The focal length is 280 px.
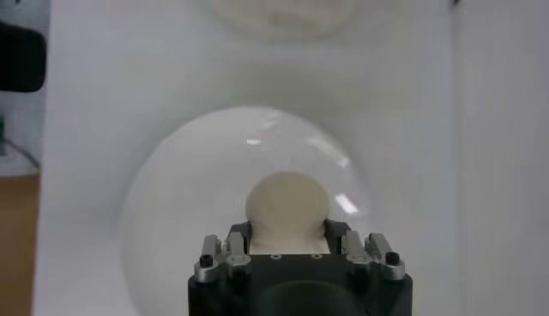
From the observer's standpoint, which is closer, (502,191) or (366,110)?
(366,110)

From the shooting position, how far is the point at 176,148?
0.335 m

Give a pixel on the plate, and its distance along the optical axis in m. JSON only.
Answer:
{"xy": [171, 215], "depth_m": 0.341}

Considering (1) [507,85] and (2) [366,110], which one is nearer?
(2) [366,110]

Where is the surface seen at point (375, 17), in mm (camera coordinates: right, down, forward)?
(156, -230, 443)

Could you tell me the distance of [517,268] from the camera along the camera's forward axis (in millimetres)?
484

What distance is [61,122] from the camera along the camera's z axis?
0.322m

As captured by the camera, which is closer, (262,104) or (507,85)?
(262,104)

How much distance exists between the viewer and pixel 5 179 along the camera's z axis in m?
0.898

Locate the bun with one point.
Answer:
[287,206]

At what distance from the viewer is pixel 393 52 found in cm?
44.7

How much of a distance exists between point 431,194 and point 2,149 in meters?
1.019

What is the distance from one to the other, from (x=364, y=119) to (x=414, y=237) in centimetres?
20.1

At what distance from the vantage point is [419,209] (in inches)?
17.52

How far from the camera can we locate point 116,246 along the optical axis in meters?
0.328

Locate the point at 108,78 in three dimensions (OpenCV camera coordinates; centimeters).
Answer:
(-20.3, -10.2, 33.8)

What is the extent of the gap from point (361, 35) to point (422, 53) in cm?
11.3

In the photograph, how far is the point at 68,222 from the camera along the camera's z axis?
31.7 centimetres

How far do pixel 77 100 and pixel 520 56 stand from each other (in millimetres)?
711
